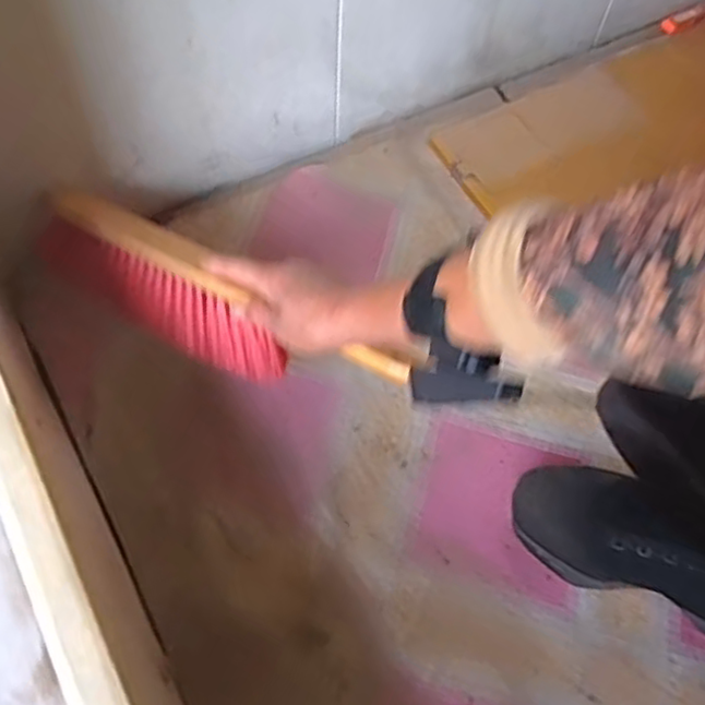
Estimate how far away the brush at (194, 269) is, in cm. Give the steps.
Opposite edges: (54, 195), (409, 372)
True size parallel to the image plane ≈ 34.9 cm
Size in the image = √((409 - 54)² + (372 - 195)²) = 397 px
Focal length ≈ 710 px
Distance = focal length · true size / size in the image = 710 · 34.9 / 397 = 62.4 cm
